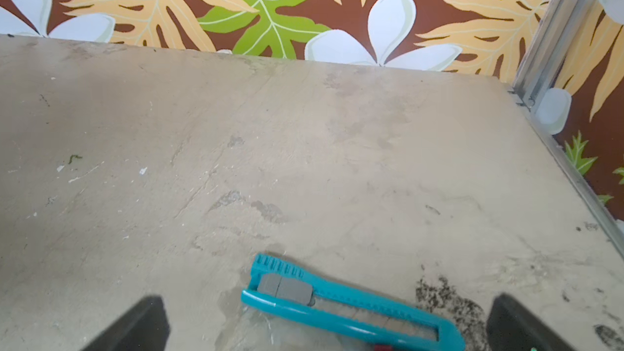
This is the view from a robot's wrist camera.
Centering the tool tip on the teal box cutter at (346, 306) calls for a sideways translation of 13 mm right.
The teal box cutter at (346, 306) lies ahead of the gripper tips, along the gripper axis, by 83 mm.
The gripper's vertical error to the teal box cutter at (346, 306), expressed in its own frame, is 107 mm down.
